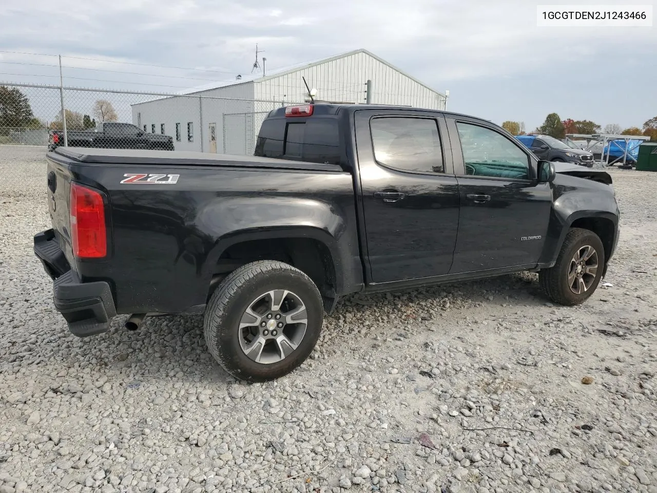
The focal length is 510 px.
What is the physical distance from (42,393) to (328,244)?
2.02 meters

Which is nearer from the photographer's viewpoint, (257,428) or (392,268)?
(257,428)

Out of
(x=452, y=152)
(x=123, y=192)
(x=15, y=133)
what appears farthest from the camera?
(x=15, y=133)

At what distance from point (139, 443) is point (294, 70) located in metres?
22.6

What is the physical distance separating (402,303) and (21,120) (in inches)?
489

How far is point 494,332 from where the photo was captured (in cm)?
428

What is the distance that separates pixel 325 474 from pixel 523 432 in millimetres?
1151

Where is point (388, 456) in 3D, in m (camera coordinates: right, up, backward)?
(0.31, -1.09, -2.64)

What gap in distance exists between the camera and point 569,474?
2.51 meters

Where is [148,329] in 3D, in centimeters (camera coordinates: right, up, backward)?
(-147, -68, -416)

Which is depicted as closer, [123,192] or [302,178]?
[123,192]

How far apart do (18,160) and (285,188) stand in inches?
642

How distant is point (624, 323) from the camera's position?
447 centimetres

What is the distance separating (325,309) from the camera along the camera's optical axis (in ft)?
12.2

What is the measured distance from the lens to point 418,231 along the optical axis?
3.79 m

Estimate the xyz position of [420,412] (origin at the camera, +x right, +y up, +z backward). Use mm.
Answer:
(551, -990, -3047)

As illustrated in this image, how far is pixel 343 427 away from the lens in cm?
289

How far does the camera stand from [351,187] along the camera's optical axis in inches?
137

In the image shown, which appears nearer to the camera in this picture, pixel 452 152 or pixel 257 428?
pixel 257 428

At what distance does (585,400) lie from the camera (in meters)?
3.18

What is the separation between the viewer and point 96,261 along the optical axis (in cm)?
280

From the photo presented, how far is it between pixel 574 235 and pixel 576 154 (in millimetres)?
17783

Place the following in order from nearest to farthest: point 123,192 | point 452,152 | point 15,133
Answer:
point 123,192
point 452,152
point 15,133
